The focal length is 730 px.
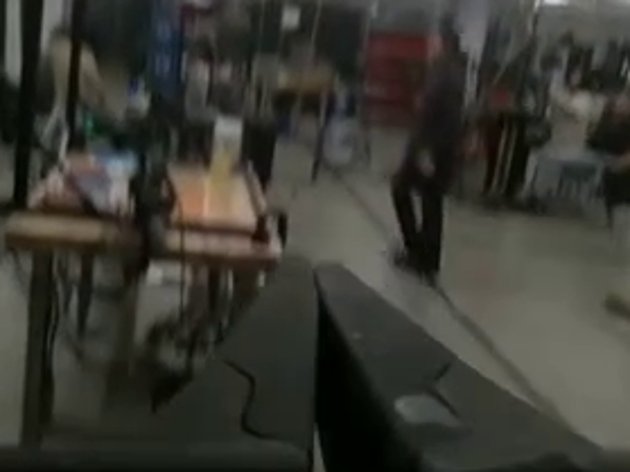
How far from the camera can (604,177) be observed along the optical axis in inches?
191.13

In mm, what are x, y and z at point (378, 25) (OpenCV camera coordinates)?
(386, -1316, 4567)

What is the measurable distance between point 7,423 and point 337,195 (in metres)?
3.036

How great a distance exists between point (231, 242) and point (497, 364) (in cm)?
184.7

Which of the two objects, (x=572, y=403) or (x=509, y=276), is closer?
(x=572, y=403)

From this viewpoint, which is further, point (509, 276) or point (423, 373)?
point (509, 276)

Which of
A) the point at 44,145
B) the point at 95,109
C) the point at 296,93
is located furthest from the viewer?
the point at 296,93

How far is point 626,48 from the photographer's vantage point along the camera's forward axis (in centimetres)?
462.1

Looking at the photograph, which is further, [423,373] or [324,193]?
[324,193]

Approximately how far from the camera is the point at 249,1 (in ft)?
14.159

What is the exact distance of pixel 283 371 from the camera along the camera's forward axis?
71mm

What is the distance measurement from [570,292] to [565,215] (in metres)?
0.722

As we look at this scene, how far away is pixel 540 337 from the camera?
3.816 m

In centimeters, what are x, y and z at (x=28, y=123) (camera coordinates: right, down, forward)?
(-97.3, -38.2, 238.3)

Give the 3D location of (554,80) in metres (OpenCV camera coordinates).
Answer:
(1.527, -1.011, 4.827)

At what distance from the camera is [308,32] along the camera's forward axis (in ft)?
14.665

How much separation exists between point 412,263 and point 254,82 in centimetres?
145.2

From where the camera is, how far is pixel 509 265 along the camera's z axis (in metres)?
4.754

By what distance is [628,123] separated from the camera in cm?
471.8

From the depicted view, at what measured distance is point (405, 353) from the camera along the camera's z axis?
76 mm

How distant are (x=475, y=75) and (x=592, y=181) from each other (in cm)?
101.7

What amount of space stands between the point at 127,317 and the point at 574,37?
3.491m

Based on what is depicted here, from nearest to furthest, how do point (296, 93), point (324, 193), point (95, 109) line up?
1. point (95, 109)
2. point (296, 93)
3. point (324, 193)
